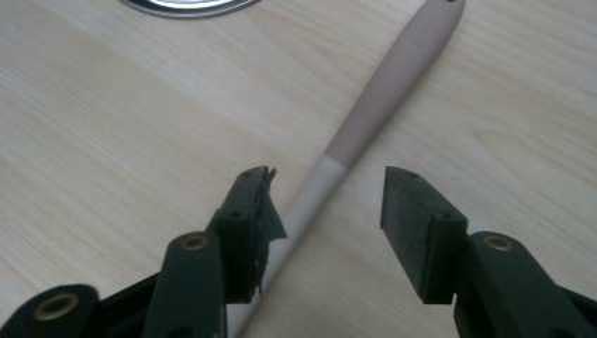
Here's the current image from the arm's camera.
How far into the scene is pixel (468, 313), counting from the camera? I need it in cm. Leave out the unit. 6.6
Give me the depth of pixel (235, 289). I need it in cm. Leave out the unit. 7.3
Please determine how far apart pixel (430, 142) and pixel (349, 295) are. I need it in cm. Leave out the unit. 8.8
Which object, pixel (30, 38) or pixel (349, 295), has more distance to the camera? pixel (30, 38)
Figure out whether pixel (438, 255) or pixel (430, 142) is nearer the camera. pixel (438, 255)
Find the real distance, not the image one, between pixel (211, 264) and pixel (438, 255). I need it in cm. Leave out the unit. 5.1
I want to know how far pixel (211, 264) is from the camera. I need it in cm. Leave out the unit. 6.0
